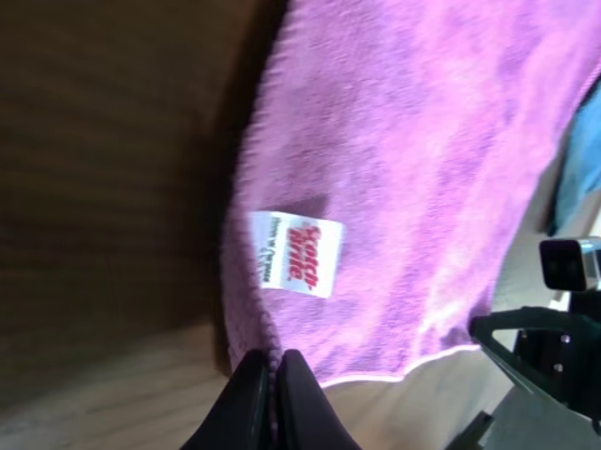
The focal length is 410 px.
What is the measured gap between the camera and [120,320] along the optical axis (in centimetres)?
8.3

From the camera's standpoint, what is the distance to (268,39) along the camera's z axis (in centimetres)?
8.7

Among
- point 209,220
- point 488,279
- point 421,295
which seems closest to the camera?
point 209,220

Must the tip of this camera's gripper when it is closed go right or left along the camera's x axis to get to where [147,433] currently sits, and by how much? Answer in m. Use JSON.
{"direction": "left", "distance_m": 0.031}

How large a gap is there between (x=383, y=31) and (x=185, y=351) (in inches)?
3.93

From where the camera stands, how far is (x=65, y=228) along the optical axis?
6.8cm

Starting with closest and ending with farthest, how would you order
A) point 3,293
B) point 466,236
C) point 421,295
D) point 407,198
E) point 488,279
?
point 3,293, point 407,198, point 421,295, point 466,236, point 488,279

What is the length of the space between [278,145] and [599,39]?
294 mm

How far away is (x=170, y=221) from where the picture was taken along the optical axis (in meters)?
0.084

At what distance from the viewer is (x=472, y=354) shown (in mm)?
403

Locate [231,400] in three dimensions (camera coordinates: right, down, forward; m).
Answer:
(-0.012, 0.029, 0.067)

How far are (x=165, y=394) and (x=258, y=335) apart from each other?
0.031 meters

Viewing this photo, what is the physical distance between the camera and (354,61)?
0.353ft

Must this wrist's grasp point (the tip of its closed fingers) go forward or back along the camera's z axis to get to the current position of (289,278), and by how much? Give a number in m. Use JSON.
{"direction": "forward", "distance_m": 0.024}

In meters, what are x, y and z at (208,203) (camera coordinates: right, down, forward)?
(-0.021, -0.005, 0.090)

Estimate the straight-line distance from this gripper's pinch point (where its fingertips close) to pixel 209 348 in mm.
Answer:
21

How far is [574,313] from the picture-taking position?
32.7 centimetres

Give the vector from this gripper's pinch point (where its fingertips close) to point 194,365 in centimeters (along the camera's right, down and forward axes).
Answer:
(-2.0, 0.4, 1.1)

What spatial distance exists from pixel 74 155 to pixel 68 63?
0.015m

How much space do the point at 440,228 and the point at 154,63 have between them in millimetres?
153

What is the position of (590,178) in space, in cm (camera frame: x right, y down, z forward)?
(31.4, -5.1, 46.2)

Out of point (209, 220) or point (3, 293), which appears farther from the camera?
point (209, 220)

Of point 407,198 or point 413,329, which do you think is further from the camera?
point 413,329

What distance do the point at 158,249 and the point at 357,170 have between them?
6.7cm

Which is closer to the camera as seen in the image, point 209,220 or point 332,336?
point 209,220

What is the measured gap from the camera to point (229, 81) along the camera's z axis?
0.273ft

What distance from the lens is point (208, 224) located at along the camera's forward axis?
0.092 metres
